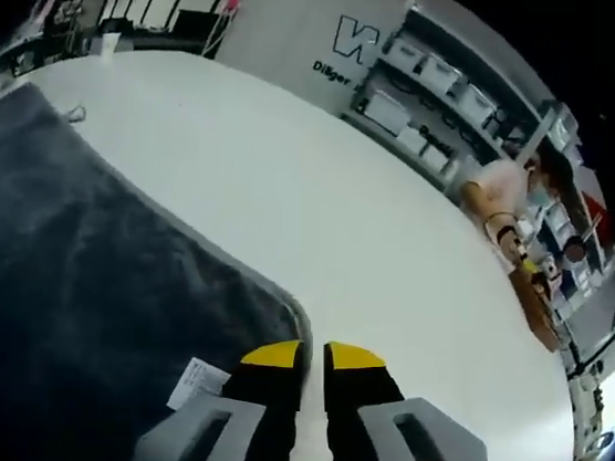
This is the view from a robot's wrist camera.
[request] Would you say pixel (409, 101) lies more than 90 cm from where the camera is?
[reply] Yes.
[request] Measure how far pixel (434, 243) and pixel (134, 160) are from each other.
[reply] Pixel (434, 243) and pixel (134, 160) sit about 43.5 cm from each other.
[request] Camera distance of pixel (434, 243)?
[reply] Relative to the camera, pixel (434, 243) sits at a depth of 36.2 cm.
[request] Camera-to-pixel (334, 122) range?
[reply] From the viewpoint of this photo, pixel (334, 122) is 68.5 cm away.
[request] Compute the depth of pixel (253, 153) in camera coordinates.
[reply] The z-distance from the camera to pixel (253, 153) is 27.5 cm.
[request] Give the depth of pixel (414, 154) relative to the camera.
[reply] Seen from the camera, pixel (414, 154) lies at a depth of 182.4 cm.
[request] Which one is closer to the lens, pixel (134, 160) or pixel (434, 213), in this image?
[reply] Looking at pixel (134, 160) and pixel (434, 213), the camera sits closer to pixel (134, 160).
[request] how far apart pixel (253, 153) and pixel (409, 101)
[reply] distance from pixel (253, 153) to pixel (409, 101) is roughly 235.1 cm
